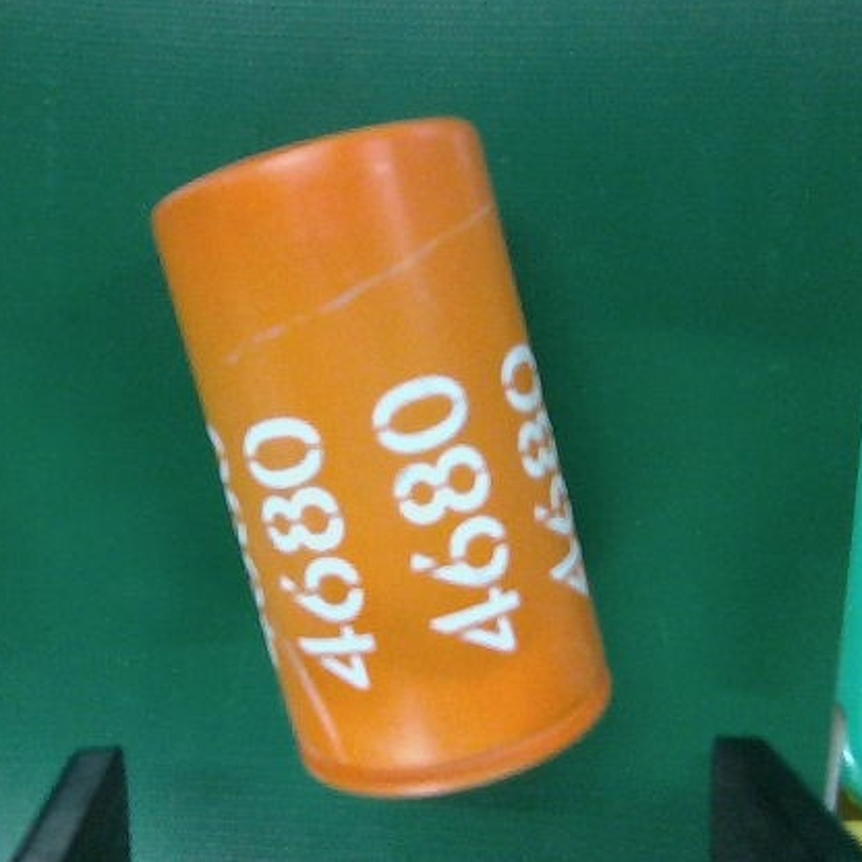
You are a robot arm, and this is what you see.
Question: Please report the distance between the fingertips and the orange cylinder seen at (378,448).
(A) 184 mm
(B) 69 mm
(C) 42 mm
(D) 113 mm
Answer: B

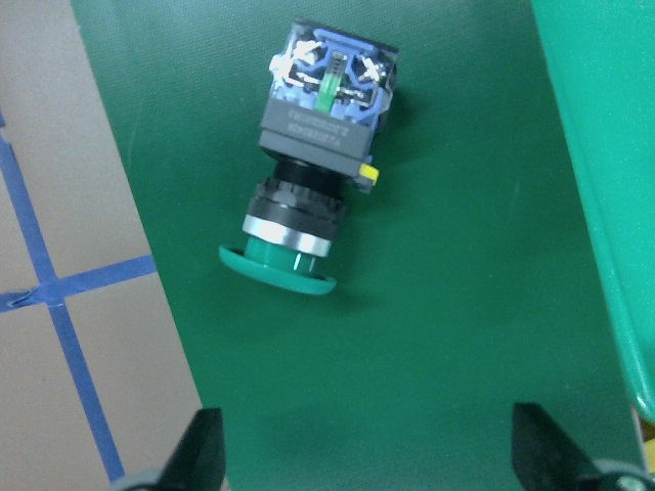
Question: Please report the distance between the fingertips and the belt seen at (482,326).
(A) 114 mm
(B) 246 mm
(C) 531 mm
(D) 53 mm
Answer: D

